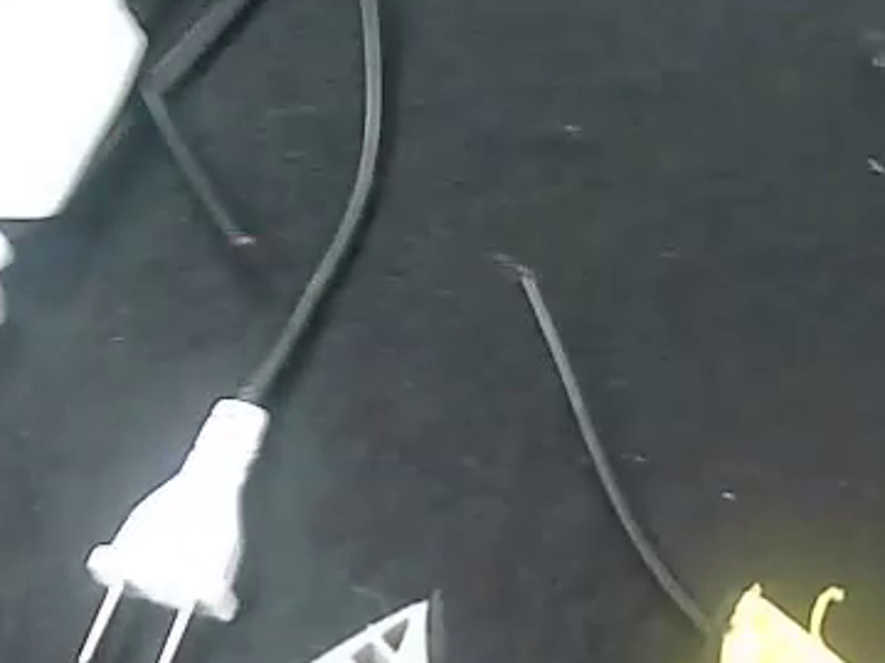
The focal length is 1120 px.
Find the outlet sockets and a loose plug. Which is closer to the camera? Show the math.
Outlet sockets: pixel (6, 52), depth ≈ 21.7 cm
Loose plug: pixel (166, 555), depth ≈ 19.2 cm
Compare the depths: 19.2 < 21.7
Closer: loose plug
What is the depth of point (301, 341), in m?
0.229
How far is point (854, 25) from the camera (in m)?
0.293
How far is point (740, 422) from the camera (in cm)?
23.3
